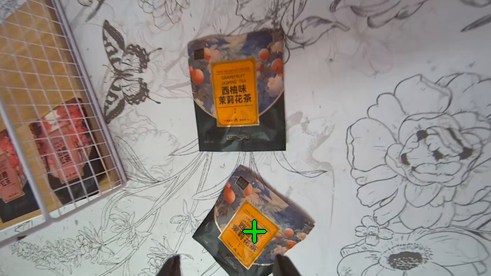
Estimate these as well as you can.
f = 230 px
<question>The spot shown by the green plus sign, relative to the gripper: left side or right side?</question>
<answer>I'm going with right.</answer>
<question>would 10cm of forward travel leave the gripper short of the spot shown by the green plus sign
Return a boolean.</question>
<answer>false</answer>
